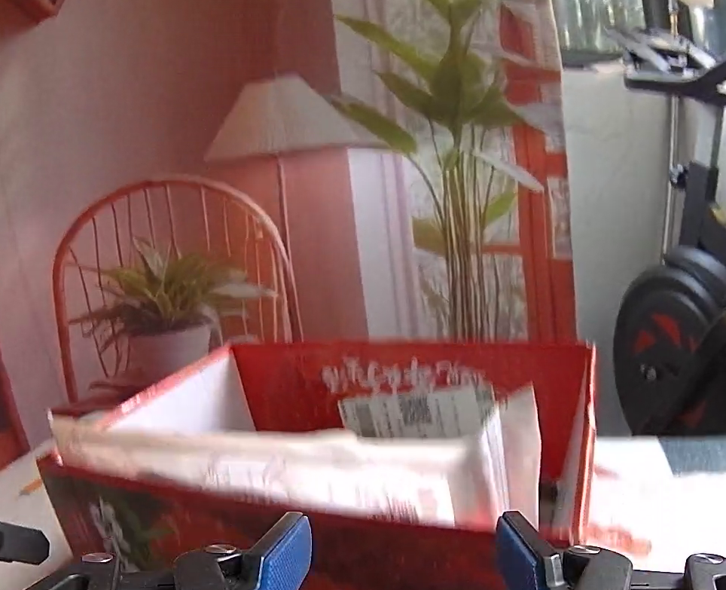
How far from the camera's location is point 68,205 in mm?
835

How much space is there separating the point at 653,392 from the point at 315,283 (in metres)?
0.77

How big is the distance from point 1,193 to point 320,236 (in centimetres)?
56.4

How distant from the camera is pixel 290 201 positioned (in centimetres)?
89.6

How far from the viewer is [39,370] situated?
2.853 feet

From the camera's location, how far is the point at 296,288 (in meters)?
0.93

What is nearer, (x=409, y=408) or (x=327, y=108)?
(x=409, y=408)

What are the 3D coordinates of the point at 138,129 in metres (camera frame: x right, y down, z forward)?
(-0.359, -0.276, 0.833)

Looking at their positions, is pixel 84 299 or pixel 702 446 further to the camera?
pixel 84 299

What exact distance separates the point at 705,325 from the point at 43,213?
1.21m

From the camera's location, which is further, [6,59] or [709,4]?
[709,4]

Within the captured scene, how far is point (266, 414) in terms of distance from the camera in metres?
0.49

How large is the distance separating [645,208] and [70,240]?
130.5cm

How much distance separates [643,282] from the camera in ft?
3.73

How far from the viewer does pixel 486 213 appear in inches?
37.04

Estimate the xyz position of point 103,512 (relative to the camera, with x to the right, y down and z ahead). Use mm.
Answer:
(-147, 114, 273)

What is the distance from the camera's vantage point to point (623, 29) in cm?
99.2

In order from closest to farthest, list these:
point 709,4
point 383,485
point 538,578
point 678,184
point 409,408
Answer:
point 538,578
point 383,485
point 409,408
point 678,184
point 709,4

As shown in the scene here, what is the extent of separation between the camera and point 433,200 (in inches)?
36.49

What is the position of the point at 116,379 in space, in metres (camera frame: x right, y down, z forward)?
(-0.428, 0.132, 0.901)

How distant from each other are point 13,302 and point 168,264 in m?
0.29

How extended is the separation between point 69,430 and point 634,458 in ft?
1.49

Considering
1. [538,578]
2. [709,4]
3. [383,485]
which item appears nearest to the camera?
[538,578]
